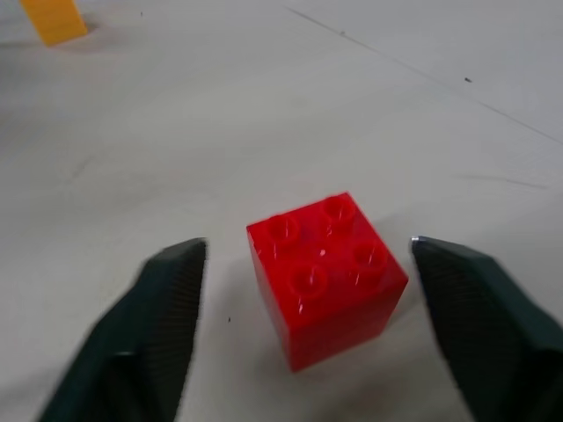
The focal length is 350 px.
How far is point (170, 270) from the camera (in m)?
0.08
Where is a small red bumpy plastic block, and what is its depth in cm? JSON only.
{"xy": [325, 274], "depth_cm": 8.0}
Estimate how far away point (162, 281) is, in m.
0.07
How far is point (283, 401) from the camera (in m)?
0.09
